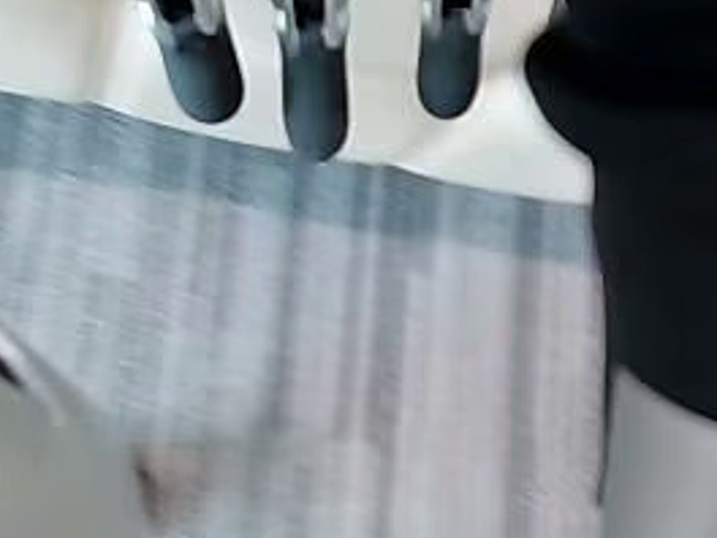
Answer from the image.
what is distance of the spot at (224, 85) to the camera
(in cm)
roughly 16.9 centimeters
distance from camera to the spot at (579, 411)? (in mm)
roughly 783 millimeters
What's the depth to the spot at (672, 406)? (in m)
roughly 0.075 meters
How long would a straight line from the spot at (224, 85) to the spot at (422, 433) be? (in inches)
roughly 23.0 inches
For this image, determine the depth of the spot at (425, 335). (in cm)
roughly 73.2 centimeters
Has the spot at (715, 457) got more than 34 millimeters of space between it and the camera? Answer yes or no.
yes
